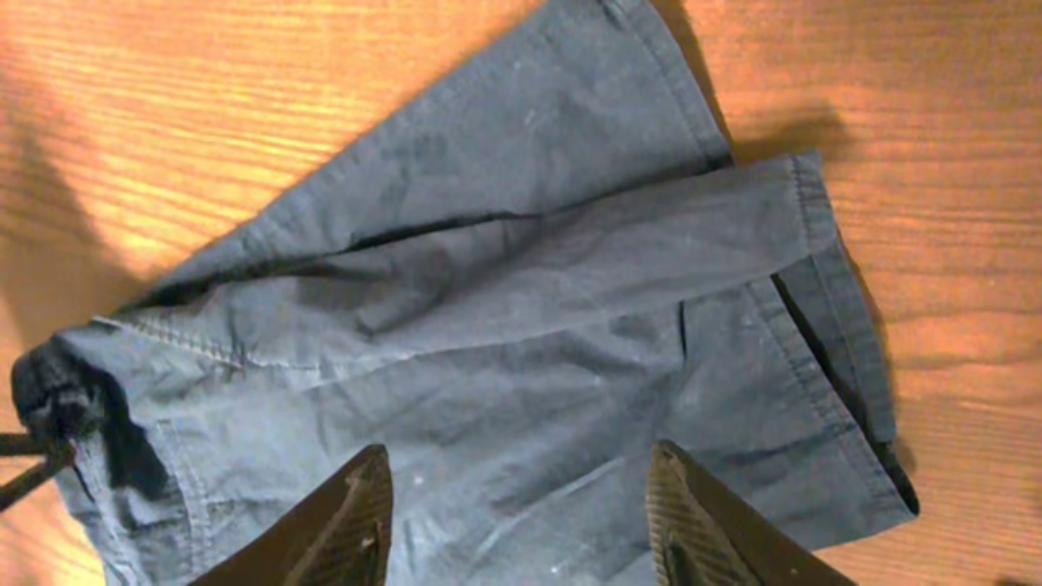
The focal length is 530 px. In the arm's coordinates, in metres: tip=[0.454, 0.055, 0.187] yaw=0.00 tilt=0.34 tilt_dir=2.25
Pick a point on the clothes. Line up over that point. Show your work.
Clothes: at (490, 293)
Where the gripper would land: (588, 314)
Offset right in the image ≈ -0.046 m
Offset up in the image ≈ 0.006 m
Image right, in the arm's axes = (cos(yaw), sin(yaw)) = (cos(0.00), sin(0.00)) = (1.000, 0.000)
Image up, in the arm's axes = (-sin(yaw), cos(yaw)) = (0.000, 1.000)
Move = offset right · image right + offset up · image up = -0.046 · (1.000, 0.000) + 0.006 · (0.000, 1.000) = (-0.046, 0.006) m
New position = tip + move = (0.454, 0.055) + (-0.046, 0.006) = (0.408, 0.061) m
Length of the move = √((-0.046)² + 0.006²) = 0.046 m
Lined up to begin with (within 0.02 m)? 0.046 ≥ 0.02, so no
